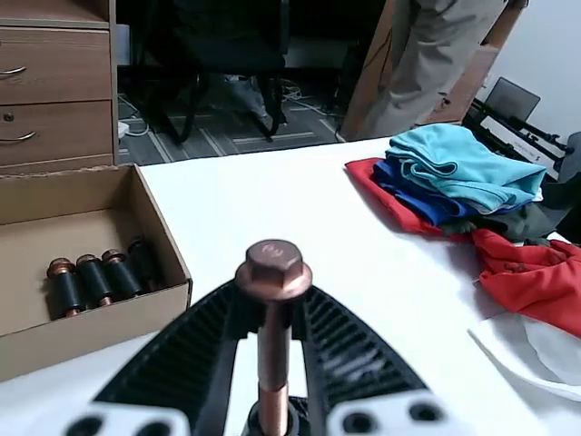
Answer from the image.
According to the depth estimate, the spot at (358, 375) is 89 millimetres from the camera.
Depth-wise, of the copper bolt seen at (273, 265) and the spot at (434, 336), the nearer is the copper bolt seen at (273, 265).
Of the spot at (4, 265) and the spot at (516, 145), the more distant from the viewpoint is the spot at (516, 145).
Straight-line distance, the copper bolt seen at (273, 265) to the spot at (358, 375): 41 millimetres.
